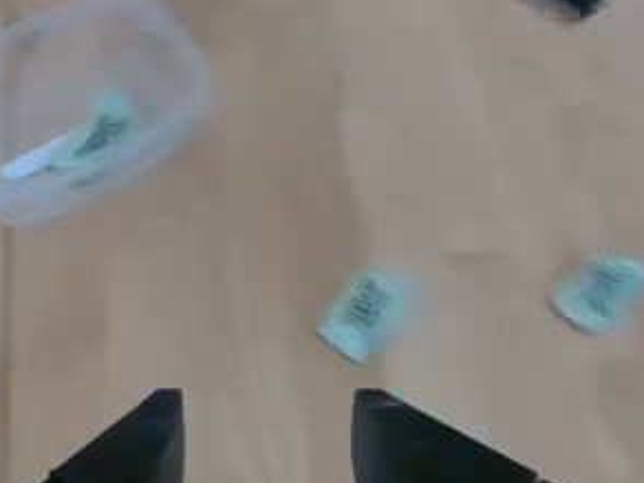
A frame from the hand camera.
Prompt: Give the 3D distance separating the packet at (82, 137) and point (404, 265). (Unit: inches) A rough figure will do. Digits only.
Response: 7

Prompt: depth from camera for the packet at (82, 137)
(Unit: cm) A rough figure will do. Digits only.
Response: 38

